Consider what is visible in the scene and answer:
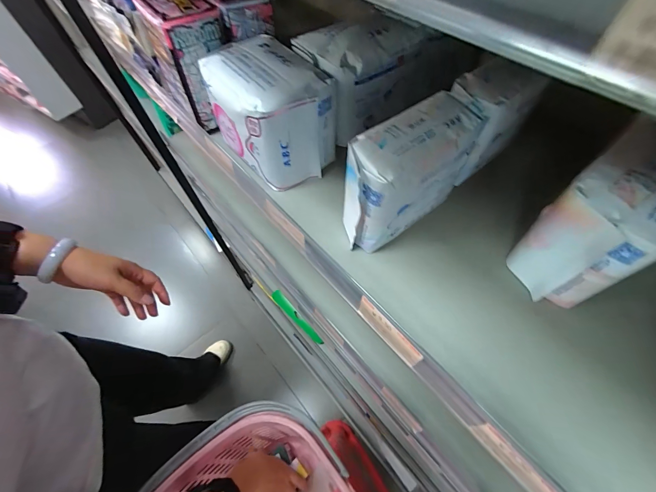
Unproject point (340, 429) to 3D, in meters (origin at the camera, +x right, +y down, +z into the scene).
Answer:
(0.044, 0.624, 1.010)

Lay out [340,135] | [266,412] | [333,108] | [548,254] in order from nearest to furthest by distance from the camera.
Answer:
[548,254], [333,108], [340,135], [266,412]

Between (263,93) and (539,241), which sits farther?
(263,93)

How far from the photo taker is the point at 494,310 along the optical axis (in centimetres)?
21.9

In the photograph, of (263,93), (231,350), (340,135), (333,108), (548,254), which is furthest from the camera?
(231,350)

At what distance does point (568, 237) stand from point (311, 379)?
3.742ft

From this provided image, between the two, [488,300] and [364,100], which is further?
[364,100]

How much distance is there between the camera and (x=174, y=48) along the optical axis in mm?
255

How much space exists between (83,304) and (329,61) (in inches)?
80.34

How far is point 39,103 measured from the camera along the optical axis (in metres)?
1.75

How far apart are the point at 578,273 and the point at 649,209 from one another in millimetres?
48

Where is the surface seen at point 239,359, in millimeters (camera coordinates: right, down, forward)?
(-376, 482, 1265)

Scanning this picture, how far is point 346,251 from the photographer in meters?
0.24

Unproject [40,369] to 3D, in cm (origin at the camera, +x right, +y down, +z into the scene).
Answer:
(-32.6, 14.0, 33.6)

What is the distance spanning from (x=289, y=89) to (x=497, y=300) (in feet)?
0.73

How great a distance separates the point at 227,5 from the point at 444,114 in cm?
21.7

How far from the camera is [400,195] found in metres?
0.19

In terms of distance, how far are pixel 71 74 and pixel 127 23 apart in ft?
6.13

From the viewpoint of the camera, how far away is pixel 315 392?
1.13 metres

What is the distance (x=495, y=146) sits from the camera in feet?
0.84

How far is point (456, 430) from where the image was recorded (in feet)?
1.04

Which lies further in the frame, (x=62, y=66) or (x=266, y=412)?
(x=62, y=66)

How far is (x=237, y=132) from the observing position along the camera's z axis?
0.26 m
